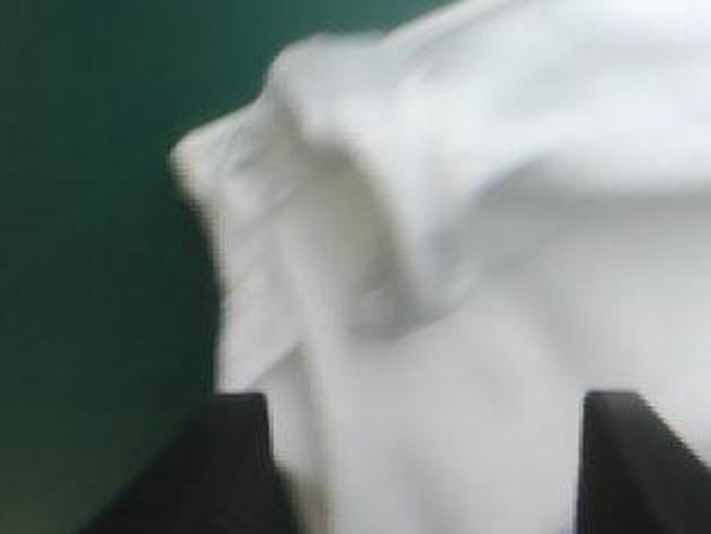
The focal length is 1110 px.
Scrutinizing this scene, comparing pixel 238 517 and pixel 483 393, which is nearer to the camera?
pixel 238 517

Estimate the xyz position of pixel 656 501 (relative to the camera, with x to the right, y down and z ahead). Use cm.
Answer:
(2.5, 1.9, 9.2)

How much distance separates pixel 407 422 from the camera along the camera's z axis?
9.73 inches

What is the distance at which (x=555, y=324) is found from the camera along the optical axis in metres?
0.246

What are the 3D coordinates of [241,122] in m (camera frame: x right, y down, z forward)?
(-0.026, -0.034, 0.257)

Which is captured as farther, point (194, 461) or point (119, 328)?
point (119, 328)

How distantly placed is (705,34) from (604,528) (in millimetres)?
160

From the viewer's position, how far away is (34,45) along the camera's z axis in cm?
26.7

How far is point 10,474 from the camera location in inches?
10.57

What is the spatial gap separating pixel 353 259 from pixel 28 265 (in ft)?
0.259

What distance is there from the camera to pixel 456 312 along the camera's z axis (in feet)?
0.813

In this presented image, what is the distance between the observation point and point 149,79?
0.869 feet

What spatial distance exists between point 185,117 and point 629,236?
0.107 meters

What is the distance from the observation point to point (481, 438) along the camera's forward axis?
0.246 metres

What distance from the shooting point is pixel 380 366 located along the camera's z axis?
24.9cm

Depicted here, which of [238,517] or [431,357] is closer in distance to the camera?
[238,517]

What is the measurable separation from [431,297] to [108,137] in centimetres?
8.7
